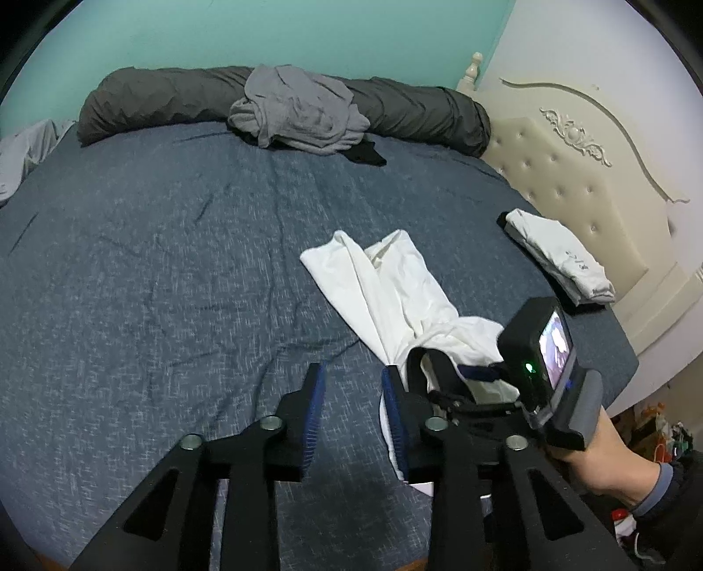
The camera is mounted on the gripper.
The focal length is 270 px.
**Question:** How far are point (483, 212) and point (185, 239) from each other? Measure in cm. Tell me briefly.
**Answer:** The distance is about 78.4 centimeters.

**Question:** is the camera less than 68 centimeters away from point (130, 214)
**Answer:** yep

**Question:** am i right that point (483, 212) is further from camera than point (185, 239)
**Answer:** yep

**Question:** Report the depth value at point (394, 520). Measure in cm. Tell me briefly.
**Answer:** I'd estimate 21.8 centimeters.

